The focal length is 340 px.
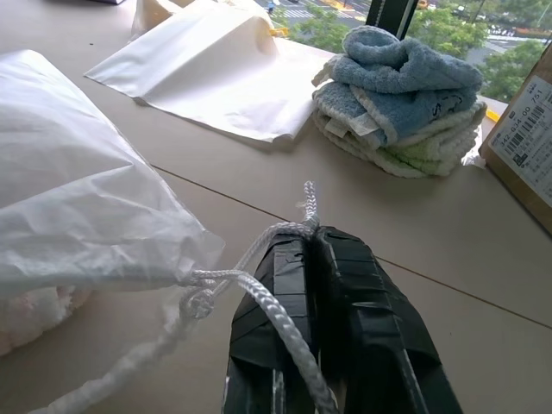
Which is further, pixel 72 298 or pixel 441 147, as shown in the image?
pixel 441 147

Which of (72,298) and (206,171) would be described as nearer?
(72,298)

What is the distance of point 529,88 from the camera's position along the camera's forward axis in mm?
292

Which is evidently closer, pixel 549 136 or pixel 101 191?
pixel 101 191

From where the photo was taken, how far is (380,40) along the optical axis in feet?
1.06

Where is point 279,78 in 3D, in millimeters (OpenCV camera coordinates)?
(9, -154, 397)

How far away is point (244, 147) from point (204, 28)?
0.643 feet

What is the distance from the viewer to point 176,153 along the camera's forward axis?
0.939 feet

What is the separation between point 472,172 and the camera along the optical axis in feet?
1.08

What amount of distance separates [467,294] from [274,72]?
1.030 ft

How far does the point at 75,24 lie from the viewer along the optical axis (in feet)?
1.55

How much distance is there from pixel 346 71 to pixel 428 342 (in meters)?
0.30

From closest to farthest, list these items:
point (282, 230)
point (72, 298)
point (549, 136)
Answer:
point (282, 230)
point (72, 298)
point (549, 136)

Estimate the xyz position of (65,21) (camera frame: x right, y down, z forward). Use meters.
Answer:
(-0.294, -0.267, 0.475)

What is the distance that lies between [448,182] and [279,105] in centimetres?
17.8

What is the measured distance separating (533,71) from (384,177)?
15.5cm

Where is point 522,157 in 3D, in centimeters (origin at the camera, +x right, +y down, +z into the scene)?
(22.2, -4.7, 29.8)

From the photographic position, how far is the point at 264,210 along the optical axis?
0.822 ft

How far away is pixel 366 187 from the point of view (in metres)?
0.29

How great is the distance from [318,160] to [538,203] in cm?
18.7

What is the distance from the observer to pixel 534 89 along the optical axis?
287mm

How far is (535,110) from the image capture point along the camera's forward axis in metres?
0.29

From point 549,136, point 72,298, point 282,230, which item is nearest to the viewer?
point 282,230
